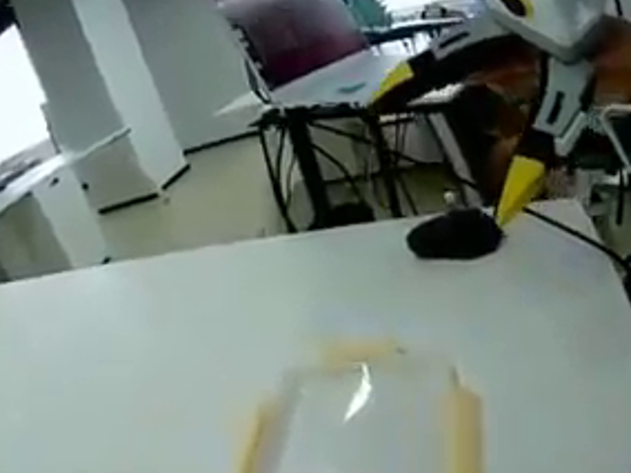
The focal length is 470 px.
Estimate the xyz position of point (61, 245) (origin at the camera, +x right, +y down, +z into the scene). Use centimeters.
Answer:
(-153.0, 2.6, 254.2)

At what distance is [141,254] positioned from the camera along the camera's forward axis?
2878mm

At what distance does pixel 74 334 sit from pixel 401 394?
17.57 inches

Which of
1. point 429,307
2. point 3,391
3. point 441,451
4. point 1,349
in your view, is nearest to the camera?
point 441,451

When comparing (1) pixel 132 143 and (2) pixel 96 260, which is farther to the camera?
(1) pixel 132 143

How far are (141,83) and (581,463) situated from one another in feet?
14.517

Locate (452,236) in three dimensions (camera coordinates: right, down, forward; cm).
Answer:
(14.2, -0.2, 47.3)

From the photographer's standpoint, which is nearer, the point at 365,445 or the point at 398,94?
the point at 365,445

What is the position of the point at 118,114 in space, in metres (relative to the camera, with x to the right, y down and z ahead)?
(-1.655, -1.078, 3.676)

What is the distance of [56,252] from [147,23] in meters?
3.049

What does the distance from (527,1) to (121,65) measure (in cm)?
417.9

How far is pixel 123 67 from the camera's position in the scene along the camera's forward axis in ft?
12.352

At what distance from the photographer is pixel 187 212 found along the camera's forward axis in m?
3.318

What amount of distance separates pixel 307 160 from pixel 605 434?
27.07 inches

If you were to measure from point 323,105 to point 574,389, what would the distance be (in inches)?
17.32

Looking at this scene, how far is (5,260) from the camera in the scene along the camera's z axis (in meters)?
2.695

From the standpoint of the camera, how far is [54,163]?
3.009 meters

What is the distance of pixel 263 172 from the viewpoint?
12.008ft

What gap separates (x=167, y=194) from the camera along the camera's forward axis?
3969 millimetres

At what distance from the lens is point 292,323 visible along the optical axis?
1.462 ft

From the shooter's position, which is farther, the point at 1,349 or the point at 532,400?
the point at 1,349

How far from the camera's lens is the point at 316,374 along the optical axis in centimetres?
36.5

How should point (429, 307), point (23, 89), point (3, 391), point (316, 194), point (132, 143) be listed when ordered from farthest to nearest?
point (23, 89)
point (132, 143)
point (316, 194)
point (3, 391)
point (429, 307)
